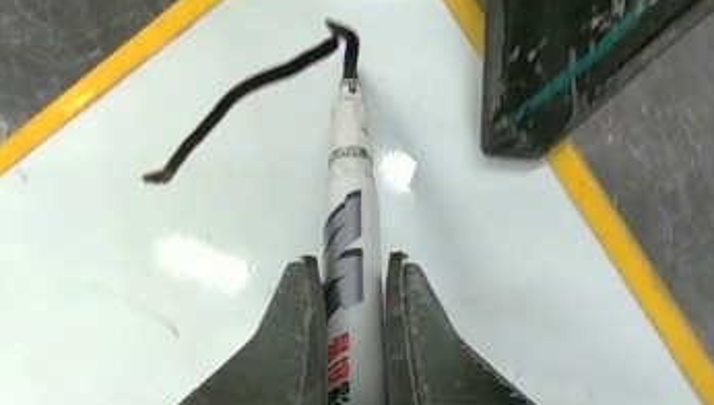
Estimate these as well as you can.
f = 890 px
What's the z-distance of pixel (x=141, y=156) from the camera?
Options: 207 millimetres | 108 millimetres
207 millimetres

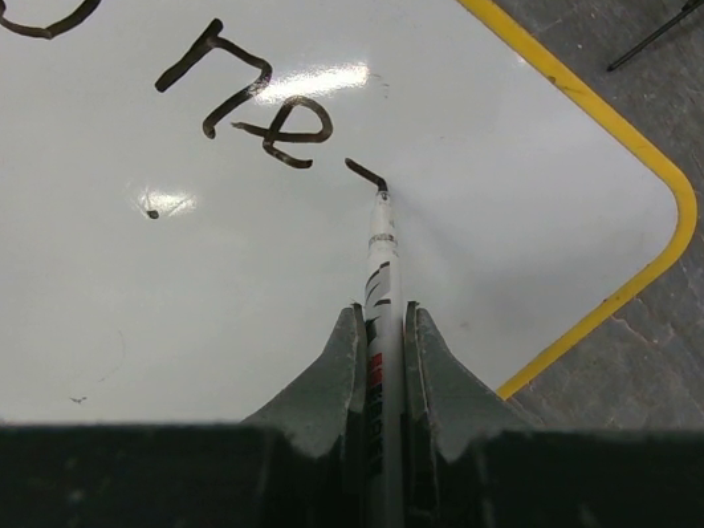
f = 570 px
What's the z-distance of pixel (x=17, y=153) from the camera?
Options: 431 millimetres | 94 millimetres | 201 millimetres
201 millimetres

